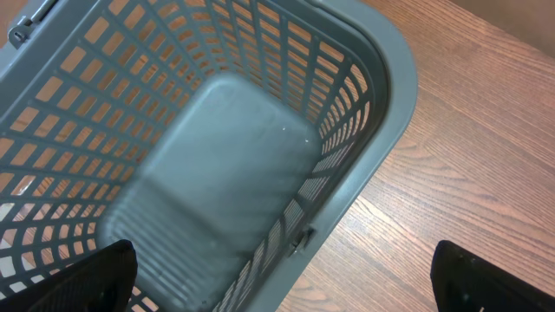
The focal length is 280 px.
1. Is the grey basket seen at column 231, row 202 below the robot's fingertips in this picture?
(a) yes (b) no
b
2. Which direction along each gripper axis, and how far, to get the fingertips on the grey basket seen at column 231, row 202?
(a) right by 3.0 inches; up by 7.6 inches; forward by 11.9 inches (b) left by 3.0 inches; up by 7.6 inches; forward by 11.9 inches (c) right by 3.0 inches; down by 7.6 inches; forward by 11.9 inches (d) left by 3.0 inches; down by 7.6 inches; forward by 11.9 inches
d
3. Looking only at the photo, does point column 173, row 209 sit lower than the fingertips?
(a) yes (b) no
b
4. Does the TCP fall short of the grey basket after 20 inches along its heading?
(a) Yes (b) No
b
